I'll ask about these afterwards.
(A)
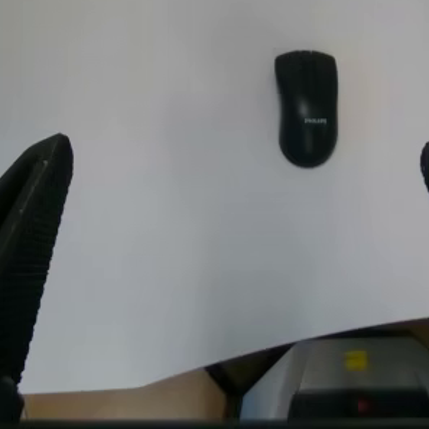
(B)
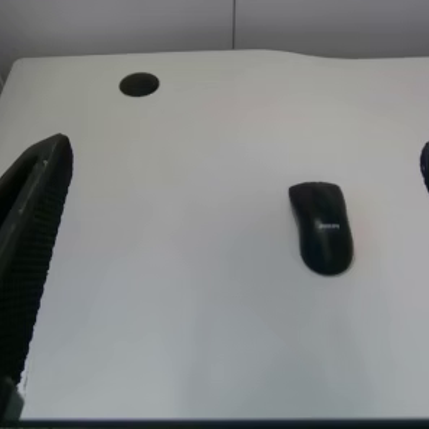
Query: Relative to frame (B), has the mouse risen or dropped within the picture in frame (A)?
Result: risen
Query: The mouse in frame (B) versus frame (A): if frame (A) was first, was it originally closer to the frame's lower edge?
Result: no
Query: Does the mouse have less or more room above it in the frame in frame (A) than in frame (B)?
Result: less
